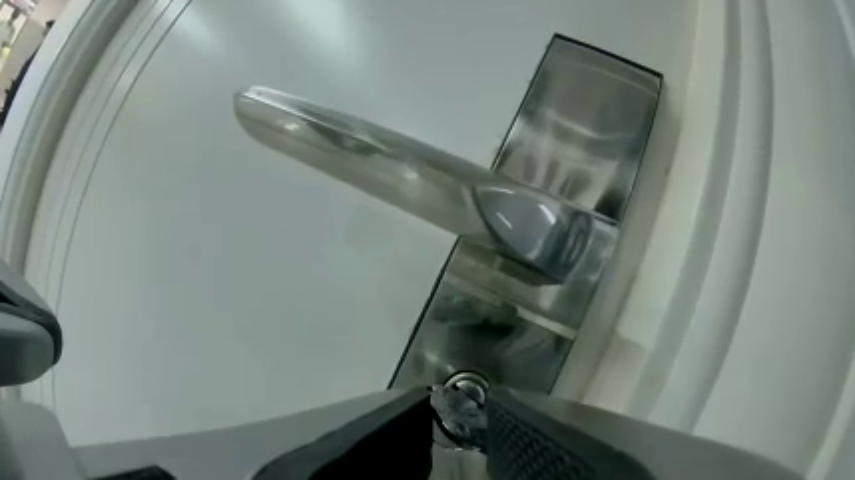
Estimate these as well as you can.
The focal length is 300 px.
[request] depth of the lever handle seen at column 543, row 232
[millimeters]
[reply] Maybe 74 mm.
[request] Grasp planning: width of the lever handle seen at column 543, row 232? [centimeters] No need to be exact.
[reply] About 2 cm across.
